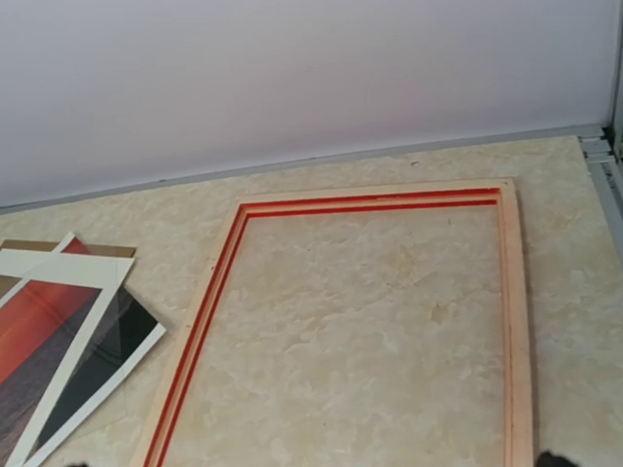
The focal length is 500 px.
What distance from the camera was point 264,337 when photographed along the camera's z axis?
487 mm

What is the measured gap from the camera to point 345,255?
0.528m

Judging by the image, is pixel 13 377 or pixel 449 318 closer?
pixel 449 318

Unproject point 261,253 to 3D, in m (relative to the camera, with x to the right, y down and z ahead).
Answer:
(-0.052, 0.022, 0.565)

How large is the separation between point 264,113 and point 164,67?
140mm

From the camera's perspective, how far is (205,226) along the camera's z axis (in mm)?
628

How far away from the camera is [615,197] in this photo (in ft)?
1.559

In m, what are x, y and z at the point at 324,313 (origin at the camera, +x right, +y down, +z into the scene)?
(0.018, 0.078, 0.485)

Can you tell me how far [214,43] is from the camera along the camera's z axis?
56.5cm

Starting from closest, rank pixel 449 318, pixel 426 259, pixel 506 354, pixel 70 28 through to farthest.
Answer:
pixel 506 354 < pixel 449 318 < pixel 426 259 < pixel 70 28

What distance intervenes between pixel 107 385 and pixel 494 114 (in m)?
0.548

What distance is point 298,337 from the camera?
47.6 cm

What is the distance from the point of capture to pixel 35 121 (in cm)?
69.1

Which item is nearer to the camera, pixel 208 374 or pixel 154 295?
pixel 208 374

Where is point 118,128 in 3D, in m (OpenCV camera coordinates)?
(-0.272, -0.152, 0.683)

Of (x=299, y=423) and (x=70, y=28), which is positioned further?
(x=70, y=28)

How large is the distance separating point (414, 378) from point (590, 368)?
148mm

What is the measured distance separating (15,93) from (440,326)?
65.8 cm

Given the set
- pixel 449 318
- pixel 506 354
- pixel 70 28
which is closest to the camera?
pixel 506 354

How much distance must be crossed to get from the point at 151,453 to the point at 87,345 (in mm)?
179

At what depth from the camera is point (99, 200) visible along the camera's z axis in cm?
74.7

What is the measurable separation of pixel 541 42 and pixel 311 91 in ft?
0.912

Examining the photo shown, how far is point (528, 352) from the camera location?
1.268ft
